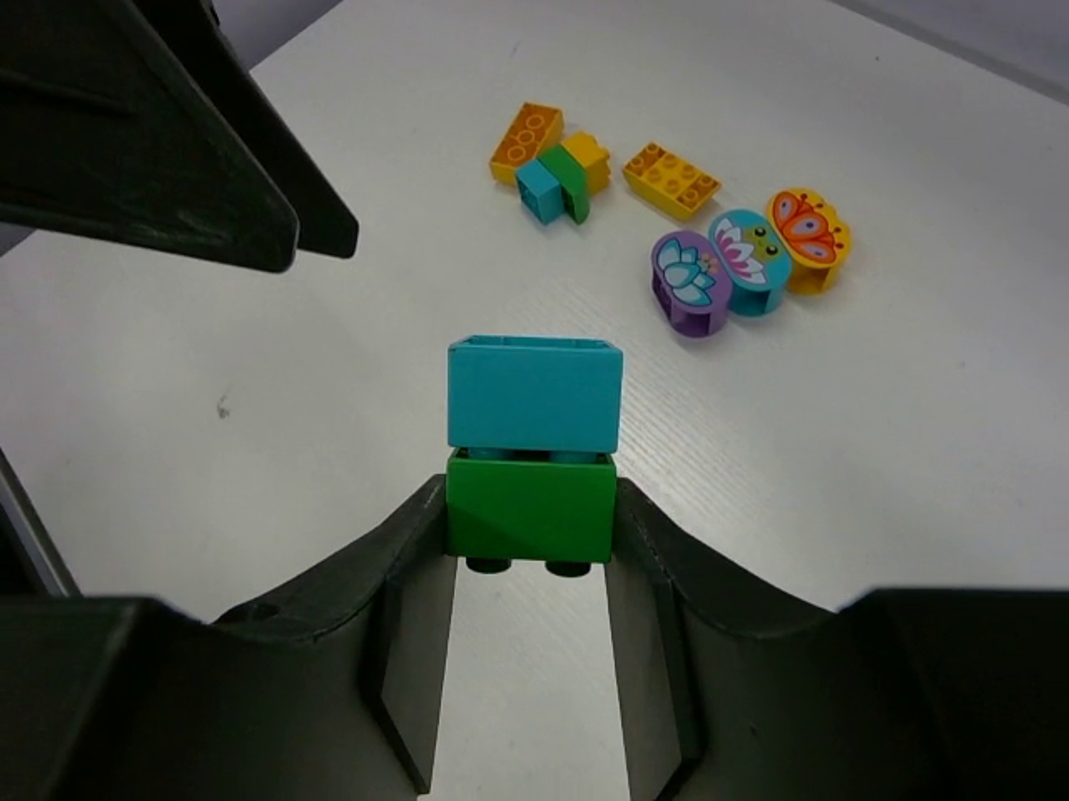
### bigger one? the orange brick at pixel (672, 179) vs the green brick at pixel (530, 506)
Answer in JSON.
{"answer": "orange brick"}

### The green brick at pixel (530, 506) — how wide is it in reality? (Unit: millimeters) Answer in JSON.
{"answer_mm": 19}

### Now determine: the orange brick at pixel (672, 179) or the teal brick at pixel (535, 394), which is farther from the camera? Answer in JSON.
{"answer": "orange brick"}

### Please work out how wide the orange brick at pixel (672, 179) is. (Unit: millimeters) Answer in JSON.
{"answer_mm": 38}

